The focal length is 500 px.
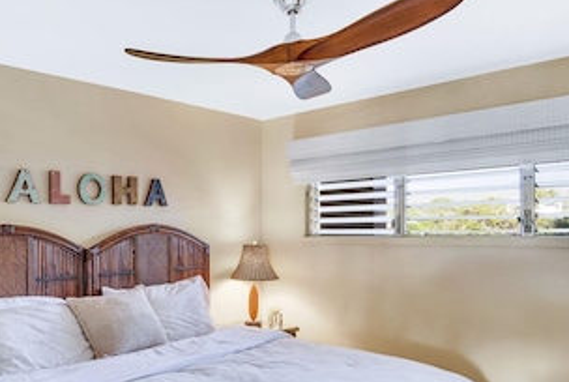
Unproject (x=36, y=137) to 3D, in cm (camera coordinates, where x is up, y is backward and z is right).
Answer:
(34, -295, -158)

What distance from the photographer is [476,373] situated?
341 centimetres

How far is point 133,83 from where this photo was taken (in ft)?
11.0

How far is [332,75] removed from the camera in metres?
3.40

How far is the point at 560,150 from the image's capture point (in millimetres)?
3251

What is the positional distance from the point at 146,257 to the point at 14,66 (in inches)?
61.2

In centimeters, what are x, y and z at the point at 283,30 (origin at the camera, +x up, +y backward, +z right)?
(79, -261, -4)

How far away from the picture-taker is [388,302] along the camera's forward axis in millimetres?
3783

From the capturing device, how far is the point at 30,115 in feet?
9.61

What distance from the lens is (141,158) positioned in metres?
3.59

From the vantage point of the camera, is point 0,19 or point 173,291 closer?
point 0,19

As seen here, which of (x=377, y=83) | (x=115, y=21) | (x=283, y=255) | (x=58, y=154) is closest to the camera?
(x=115, y=21)

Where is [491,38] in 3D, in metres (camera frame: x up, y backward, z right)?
(0.78, -2.93, 1.03)

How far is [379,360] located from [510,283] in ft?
3.57

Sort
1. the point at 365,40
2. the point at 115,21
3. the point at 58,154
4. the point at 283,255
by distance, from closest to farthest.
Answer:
1. the point at 365,40
2. the point at 115,21
3. the point at 58,154
4. the point at 283,255

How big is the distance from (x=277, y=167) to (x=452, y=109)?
4.91 ft

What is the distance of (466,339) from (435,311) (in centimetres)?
26

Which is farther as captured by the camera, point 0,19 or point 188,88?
point 188,88

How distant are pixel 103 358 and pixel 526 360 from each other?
8.30 feet

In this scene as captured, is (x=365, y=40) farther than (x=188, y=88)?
No

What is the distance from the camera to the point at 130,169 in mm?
3499

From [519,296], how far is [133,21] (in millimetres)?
2762

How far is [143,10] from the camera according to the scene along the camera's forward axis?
89.7 inches
